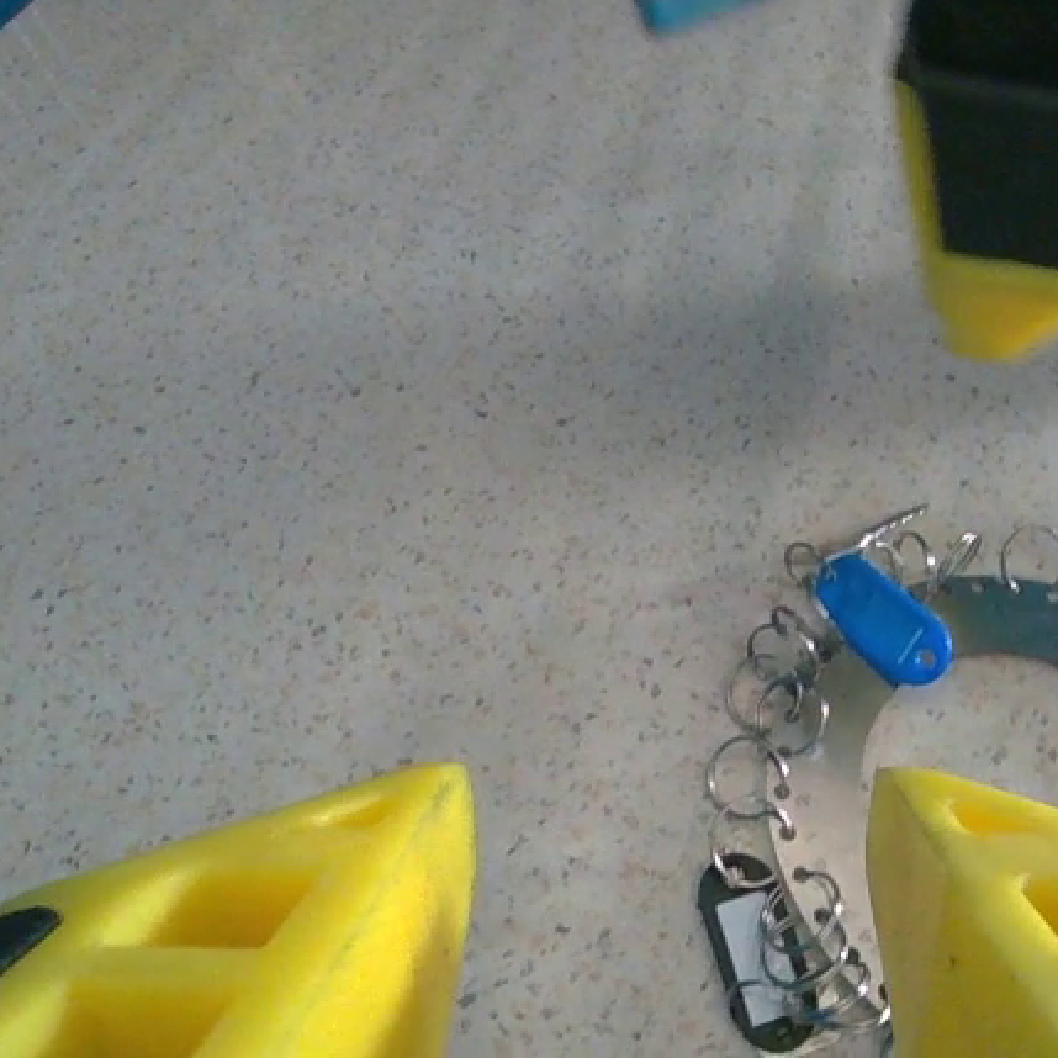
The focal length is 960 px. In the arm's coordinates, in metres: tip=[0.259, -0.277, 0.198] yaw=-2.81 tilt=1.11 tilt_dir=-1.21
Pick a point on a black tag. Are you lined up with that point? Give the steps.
Black tag: pixel (736, 948)
Spot straight below the gripper: (724, 1031)
Error right in the image ≈ 0.003 m
Error up in the image ≈ 0.019 m
Image right, in the arm's axes = (cos(yaw), sin(yaw)) = (cos(-2.81), sin(-2.81)) = (-0.946, -0.326)
Image up, in the arm's axes = (-sin(yaw), cos(yaw)) = (0.326, -0.946)
Move = error right × image right + error up × image up = 0.003 × (-0.946, -0.326) + 0.019 × (0.326, -0.946) = (0.003, -0.019) m
New position = tip + move = (0.259, -0.277) + (0.003, -0.019) = (0.262, -0.296) m
Distance to move = √(0.003² + (-0.019)²) = 0.019 m
Lined up (within 0.02 m)? 0.019 < 0.02, so yes
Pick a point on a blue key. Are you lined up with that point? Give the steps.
Blue key: pixel (884, 617)
Spot straight below the gripper: (724, 1031)
Error right in the image ≈ 0.051 m
Error up in the image ≈ 0.105 m
Image right, in the arm's axes = (cos(yaw), sin(yaw)) = (cos(-2.81), sin(-2.81)) = (-0.946, -0.326)
Image up, in the arm's axes = (-sin(yaw), cos(yaw)) = (0.326, -0.946)
Move = error right × image right + error up × image up = 0.051 × (-0.946, -0.326) + 0.105 × (0.326, -0.946) = (-0.014, -0.116) m
New position = tip + move = (0.259, -0.277) + (-0.014, -0.116) = (0.245, -0.393) m
Distance to move = √((-0.014)² + (-0.116)²) = 0.117 m
Lined up (within 0.02 m)? 0.117 ≥ 0.02, so no
